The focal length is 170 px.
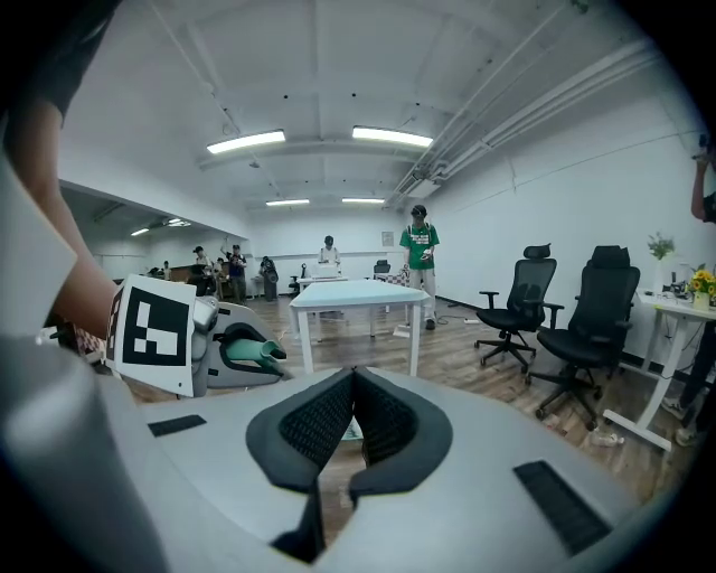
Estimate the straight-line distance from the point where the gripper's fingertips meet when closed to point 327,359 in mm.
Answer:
1698

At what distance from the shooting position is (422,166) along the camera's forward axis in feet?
10.154

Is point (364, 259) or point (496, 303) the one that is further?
point (364, 259)

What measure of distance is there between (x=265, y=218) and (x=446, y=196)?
539.3cm

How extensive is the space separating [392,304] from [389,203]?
5.053 meters

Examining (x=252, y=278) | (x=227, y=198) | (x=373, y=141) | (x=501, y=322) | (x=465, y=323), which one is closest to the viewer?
(x=501, y=322)

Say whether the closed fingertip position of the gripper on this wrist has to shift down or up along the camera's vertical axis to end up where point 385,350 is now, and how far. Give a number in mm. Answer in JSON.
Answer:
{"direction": "down", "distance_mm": 678}

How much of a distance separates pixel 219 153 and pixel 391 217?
5.184m

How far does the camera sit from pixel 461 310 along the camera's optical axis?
293.7 centimetres

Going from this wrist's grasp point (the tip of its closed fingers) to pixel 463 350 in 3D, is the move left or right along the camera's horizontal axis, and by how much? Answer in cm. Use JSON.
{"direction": "right", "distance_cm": 115.7}

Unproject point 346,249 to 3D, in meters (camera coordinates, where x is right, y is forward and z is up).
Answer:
(-0.332, 5.564, 1.170)

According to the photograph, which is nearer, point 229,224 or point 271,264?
point 229,224

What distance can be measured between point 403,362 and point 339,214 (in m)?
5.061

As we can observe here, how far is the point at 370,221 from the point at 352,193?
1230 mm

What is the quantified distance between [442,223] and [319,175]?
10.971 feet

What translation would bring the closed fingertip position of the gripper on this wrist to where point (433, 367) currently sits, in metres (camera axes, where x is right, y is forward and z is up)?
(0.705, 1.251, -0.703)

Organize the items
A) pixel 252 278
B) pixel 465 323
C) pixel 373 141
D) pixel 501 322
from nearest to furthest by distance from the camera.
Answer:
pixel 501 322, pixel 465 323, pixel 373 141, pixel 252 278

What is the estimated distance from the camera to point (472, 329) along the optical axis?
80.72 inches

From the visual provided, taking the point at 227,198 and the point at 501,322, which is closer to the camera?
the point at 501,322

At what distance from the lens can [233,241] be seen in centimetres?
477.0

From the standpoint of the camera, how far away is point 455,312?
2852mm

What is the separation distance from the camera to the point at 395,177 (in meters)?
4.044

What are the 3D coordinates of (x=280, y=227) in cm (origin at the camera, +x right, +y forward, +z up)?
(-250.3, 515.4, 185.7)

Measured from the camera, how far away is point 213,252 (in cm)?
437.4

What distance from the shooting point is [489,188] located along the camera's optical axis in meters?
2.289

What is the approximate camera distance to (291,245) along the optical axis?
5.288 metres

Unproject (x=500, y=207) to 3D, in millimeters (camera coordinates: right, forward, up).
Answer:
(2391, 2152, 1266)
